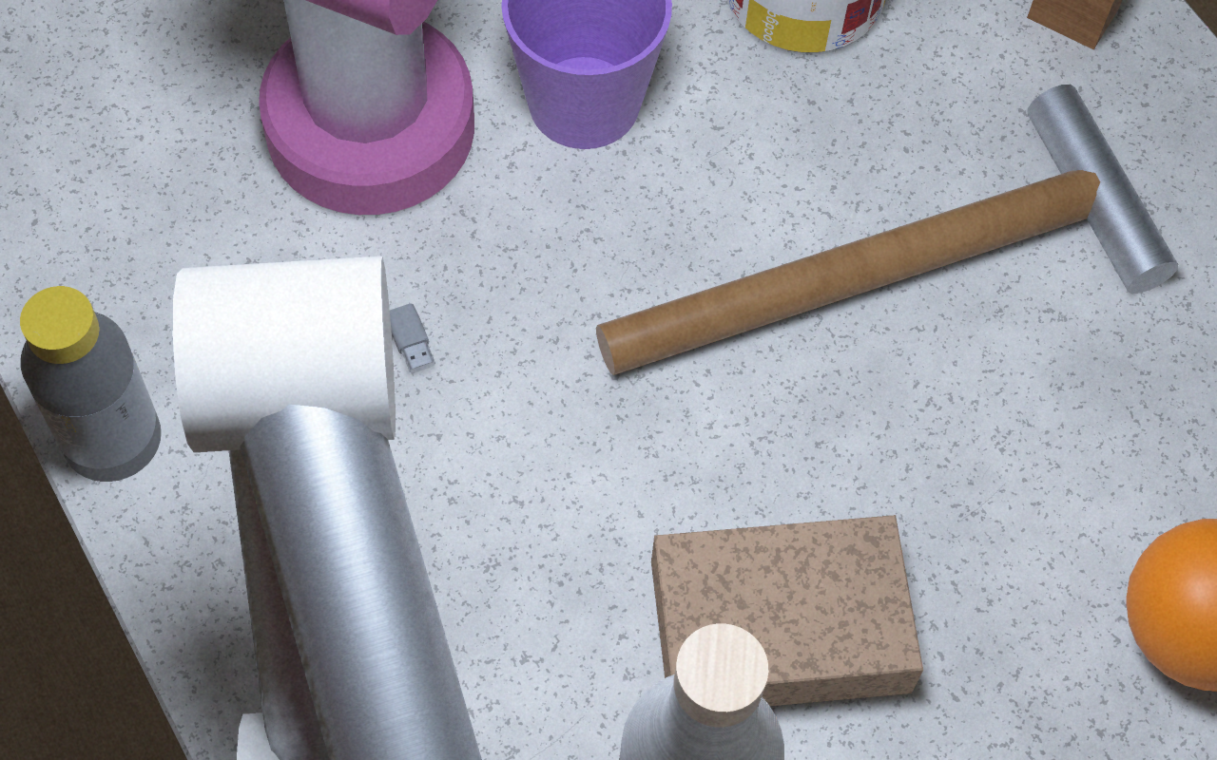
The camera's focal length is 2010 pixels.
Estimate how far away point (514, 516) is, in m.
0.924
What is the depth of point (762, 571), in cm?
87.9
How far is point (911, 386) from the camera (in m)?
0.960
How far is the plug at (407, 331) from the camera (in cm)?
100.5
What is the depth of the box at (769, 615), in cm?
87.4
